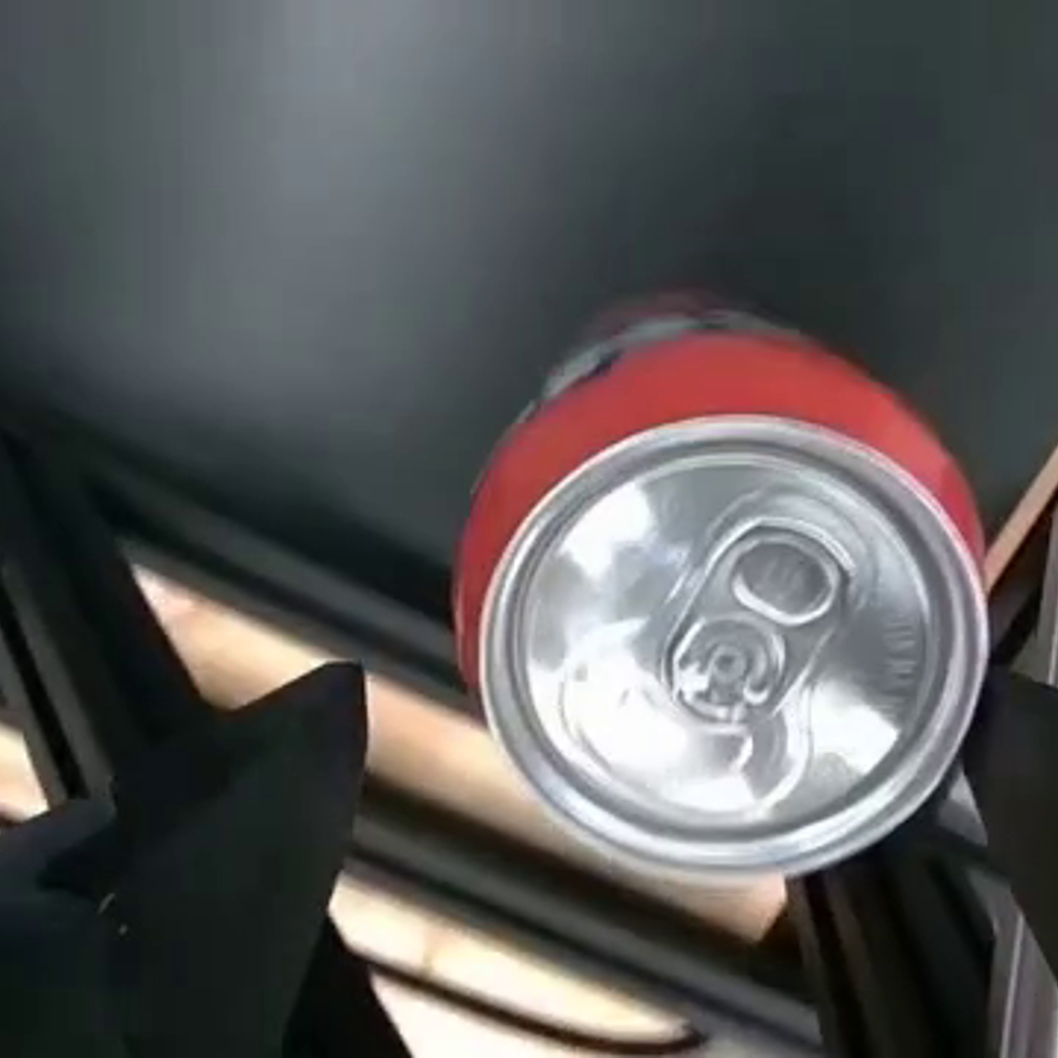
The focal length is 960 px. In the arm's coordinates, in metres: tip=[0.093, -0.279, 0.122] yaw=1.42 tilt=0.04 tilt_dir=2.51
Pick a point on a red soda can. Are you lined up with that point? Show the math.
Red soda can: pixel (727, 636)
Spot straight below the gripper: (661, 704)
Gap right in the image ≈ 0.007 m
Gap up in the image ≈ 0.010 m
Image right, in the arm's axes = (cos(yaw), sin(yaw)) = (cos(1.42), sin(1.42)) = (0.150, 0.989)
Image up, in the arm's axes = (-sin(yaw), cos(yaw)) = (-0.989, 0.150)
Move = gap right × image right + gap up × image up = 0.007 × (0.150, 0.989) + 0.010 × (-0.989, 0.150) = (-0.009, 0.008) m
Target = tip + move = (0.093, -0.279) + (-0.009, 0.008) = (0.084, -0.271) m
Distance to move = √((-0.009)² + 0.008²) = 0.012 m
Lined up (within 0.02 m)? 0.012 < 0.02, so yes
